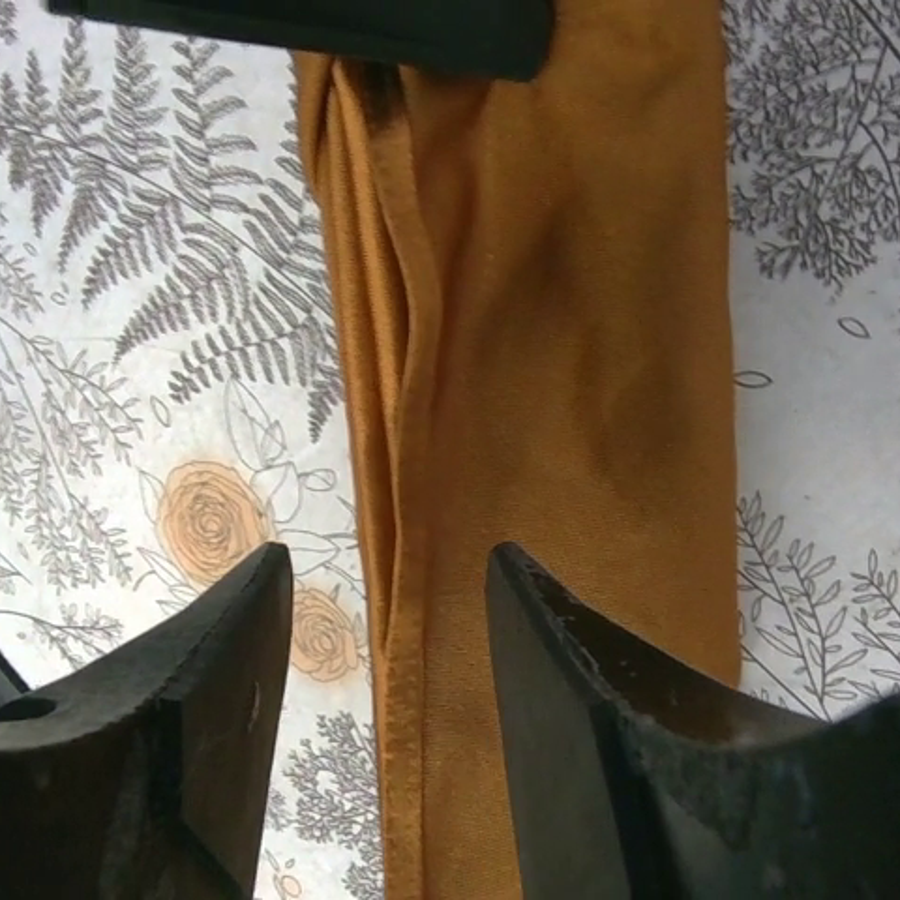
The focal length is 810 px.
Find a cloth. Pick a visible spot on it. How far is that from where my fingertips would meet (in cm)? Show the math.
Where the fingertips would meet: at (387, 559), depth ≈ 14.9 cm
Cloth: at (525, 197), depth ≈ 15.6 cm
Ahead = object depth − fingertip depth = 15.6 − 14.9 = 0.7 cm
Right of the fingertips ≈ 2.7 cm
Down from the fingertips ≈ -6.8 cm
Total distance = √(ahead² + right² + down²) = √(0.7² + 2.7² + (-6.8)²) = 7.3 cm
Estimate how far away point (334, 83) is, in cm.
15.9
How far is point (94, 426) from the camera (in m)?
0.239
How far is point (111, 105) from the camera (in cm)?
20.8
